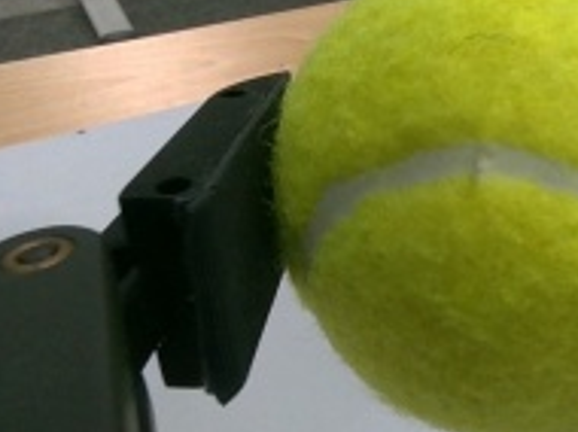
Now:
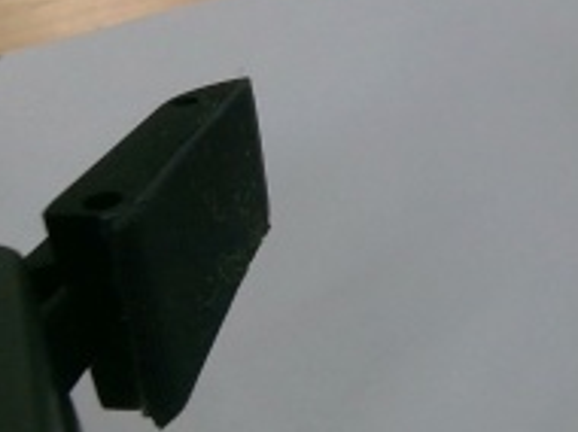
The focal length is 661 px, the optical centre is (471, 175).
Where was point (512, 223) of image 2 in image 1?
hidden
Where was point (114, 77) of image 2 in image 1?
hidden
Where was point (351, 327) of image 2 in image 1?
[399, 411]
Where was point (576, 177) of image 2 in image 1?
out of view
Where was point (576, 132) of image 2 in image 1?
out of view
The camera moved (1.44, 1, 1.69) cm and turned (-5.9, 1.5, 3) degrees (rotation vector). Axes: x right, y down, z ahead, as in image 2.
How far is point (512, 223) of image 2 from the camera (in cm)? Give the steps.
In image 1: hidden, so can't triangulate
Depth by eye ≈ 29.8 cm
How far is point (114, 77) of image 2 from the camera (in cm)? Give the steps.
In image 1: hidden, so can't triangulate
Depth by eye ≈ 31.6 cm
